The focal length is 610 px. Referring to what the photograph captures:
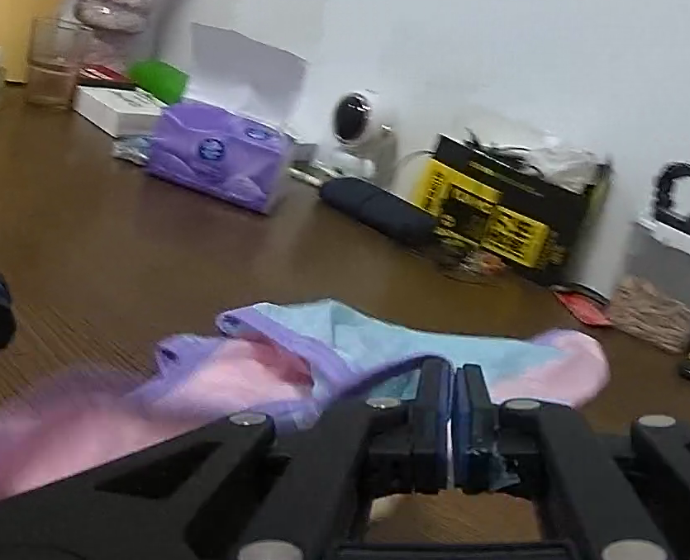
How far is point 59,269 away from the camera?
384 mm

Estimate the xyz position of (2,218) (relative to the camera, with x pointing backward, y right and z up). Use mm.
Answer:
(-417, -263, 40)

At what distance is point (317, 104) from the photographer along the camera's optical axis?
2.760ft

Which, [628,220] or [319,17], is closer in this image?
[628,220]

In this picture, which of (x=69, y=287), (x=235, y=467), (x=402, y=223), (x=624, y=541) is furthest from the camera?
(x=402, y=223)

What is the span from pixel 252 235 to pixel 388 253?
145mm

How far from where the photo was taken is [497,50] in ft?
2.306

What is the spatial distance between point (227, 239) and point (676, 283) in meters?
0.442

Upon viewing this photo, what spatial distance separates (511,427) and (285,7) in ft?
2.825

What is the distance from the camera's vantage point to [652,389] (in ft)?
1.603

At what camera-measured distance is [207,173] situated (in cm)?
58.5

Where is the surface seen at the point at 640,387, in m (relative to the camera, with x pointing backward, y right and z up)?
(-0.486, 0.251, -0.098)

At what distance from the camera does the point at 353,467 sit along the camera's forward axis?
8.1 cm

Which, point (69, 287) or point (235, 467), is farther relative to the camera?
point (69, 287)

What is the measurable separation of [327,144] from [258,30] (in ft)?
0.760

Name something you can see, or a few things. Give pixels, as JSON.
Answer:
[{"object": "garment", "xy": [254, 397]}]

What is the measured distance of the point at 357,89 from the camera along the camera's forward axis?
2.653 ft

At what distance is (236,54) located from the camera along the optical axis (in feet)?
1.880
